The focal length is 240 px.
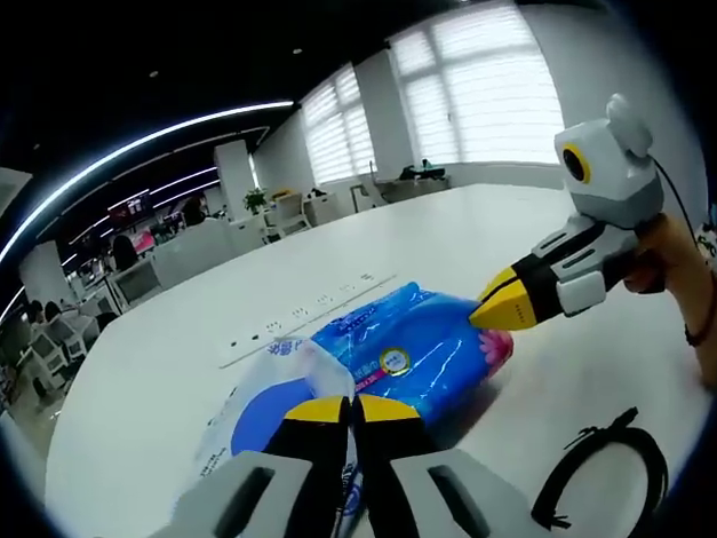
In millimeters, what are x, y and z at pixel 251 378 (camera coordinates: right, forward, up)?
(-101, 194, -100)

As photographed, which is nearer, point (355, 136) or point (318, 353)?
point (318, 353)

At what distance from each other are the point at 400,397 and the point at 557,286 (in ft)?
0.35

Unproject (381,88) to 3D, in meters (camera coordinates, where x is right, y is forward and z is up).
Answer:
(0.294, 2.499, 2.343)

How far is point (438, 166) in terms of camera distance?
2339 mm

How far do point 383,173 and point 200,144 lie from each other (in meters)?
4.37

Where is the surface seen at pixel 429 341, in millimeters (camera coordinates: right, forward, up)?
(43, 137, -43)

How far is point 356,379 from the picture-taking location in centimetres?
11.8

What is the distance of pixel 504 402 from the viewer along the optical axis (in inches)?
5.49

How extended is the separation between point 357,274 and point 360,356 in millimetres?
303

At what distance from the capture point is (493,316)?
137 millimetres

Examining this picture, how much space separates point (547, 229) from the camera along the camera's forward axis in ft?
1.54

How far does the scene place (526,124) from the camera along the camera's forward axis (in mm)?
1414

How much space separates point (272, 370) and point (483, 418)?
0.19 metres

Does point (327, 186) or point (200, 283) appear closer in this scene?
point (200, 283)

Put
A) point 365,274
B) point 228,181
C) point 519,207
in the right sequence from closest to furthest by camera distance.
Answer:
point 365,274, point 519,207, point 228,181

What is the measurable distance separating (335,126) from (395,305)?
4176 millimetres

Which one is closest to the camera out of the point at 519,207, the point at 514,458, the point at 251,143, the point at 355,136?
the point at 514,458

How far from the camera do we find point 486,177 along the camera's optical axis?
1945 millimetres

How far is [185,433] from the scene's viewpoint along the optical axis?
148 millimetres

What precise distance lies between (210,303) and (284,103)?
191.83 inches

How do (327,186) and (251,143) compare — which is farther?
(251,143)

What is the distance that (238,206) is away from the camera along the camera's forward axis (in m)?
5.33
